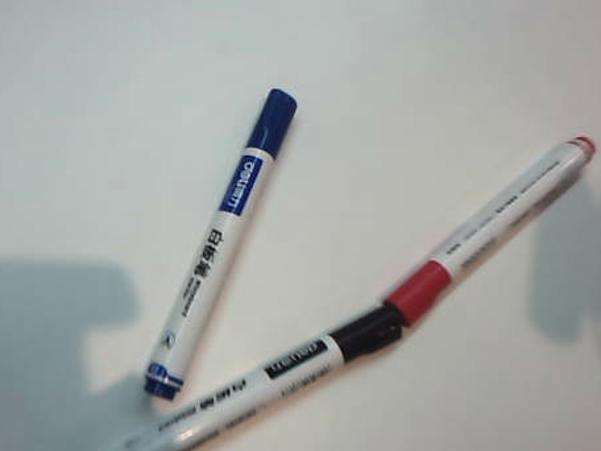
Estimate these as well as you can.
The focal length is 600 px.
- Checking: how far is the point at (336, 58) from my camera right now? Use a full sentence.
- The point at (336, 58) has a depth from the camera of 12.1 inches.
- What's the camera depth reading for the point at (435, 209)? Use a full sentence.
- The point at (435, 209) lies at roughly 11.7 inches from the camera.
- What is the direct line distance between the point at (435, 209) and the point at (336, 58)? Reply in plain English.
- Straight-line distance, the point at (435, 209) to the point at (336, 58): 3.6 inches.
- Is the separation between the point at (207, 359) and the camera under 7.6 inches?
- No.
